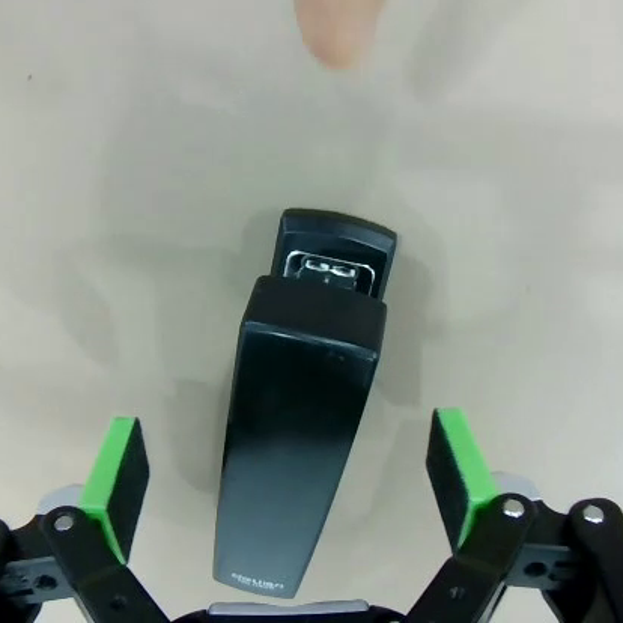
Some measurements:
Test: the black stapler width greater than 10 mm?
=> yes
